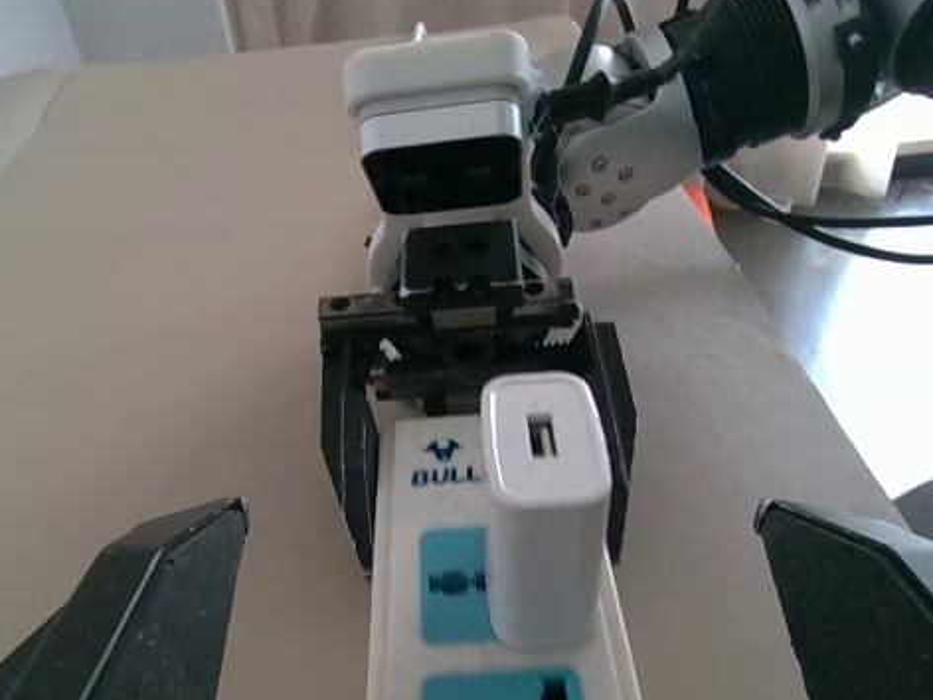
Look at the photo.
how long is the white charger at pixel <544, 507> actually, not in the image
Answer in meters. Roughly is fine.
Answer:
0.05
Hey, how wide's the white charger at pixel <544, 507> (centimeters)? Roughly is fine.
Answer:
2
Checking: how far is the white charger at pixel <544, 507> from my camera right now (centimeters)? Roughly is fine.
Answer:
13
